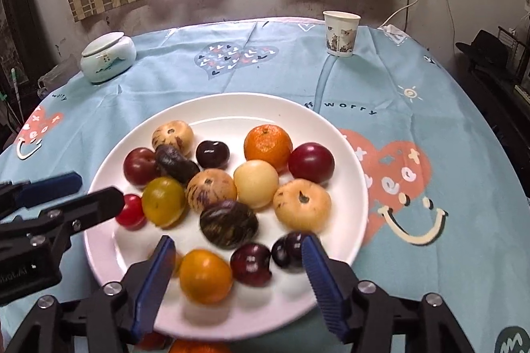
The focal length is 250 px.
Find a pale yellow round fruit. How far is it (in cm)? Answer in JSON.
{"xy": [255, 178], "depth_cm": 19.4}
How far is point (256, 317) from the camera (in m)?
0.145
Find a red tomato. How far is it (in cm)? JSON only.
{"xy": [130, 218], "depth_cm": 20.0}
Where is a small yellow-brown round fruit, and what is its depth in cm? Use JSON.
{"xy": [302, 205], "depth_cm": 17.9}
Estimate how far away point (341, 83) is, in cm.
33.6
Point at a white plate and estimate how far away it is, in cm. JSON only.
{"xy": [251, 311], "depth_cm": 15.4}
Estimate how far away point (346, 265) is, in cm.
9.1
